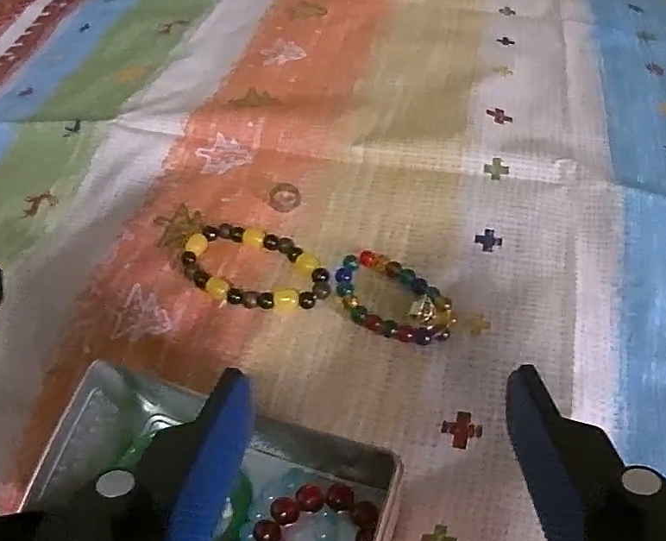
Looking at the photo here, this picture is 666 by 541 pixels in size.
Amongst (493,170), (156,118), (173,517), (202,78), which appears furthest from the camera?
(202,78)

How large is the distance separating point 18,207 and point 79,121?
0.308 feet

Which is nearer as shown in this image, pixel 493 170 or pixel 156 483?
pixel 156 483

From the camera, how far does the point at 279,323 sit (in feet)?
0.956

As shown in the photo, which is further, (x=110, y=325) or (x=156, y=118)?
(x=156, y=118)

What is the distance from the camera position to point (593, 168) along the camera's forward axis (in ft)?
1.060

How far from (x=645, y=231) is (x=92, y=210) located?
0.370 m

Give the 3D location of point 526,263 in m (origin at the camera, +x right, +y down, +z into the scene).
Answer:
(0.111, -0.004, 0.291)

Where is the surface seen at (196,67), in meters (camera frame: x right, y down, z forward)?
(-0.124, -0.177, 0.436)

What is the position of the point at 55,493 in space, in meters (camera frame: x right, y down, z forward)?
(-0.122, 0.096, 0.193)

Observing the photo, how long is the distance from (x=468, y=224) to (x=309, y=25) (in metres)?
0.265

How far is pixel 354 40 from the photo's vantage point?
17.02 inches

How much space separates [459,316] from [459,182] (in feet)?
0.312

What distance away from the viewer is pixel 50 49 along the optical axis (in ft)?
1.659

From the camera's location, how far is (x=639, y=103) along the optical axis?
358mm

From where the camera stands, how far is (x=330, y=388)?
26.8 cm

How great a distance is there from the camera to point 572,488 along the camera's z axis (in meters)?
0.075

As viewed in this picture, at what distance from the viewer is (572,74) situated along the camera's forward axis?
0.383 meters

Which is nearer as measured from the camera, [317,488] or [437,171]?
[317,488]

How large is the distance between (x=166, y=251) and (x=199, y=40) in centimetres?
25.0

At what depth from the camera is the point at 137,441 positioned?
0.248 meters

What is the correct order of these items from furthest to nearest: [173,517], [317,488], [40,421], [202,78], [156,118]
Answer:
[202,78], [156,118], [40,421], [317,488], [173,517]

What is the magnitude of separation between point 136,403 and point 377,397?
0.120m
